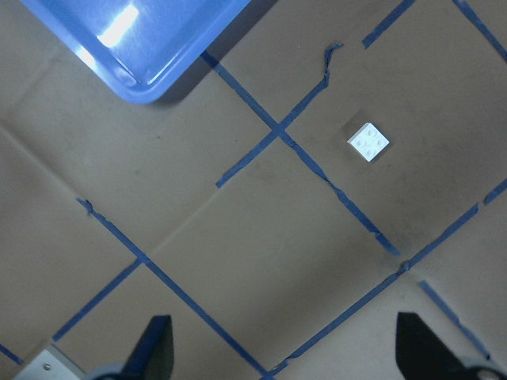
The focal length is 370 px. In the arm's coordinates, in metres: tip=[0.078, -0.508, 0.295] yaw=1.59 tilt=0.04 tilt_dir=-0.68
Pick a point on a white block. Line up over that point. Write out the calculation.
White block: at (368, 142)
Where the gripper would land: (271, 202)
Error right in the image ≈ 0.111 m
Error up in the image ≈ 0.071 m
Image right, in the arm's axes = (cos(yaw), sin(yaw)) = (cos(1.59), sin(1.59)) = (-0.019, 1.000)
Image up, in the arm's axes = (-sin(yaw), cos(yaw)) = (-1.000, -0.019)
Move = error right * image right + error up * image up = 0.111 * (-0.019, 1.000) + 0.071 * (-1.000, -0.019) = (-0.073, 0.110) m
New position = tip + move = (0.078, -0.508) + (-0.073, 0.110) = (0.005, -0.398) m
Distance to move = sqrt((-0.073)^2 + 0.110^2) = 0.132 m
Lined up before moving (within 0.02 m)? 0.132 >= 0.02, so no
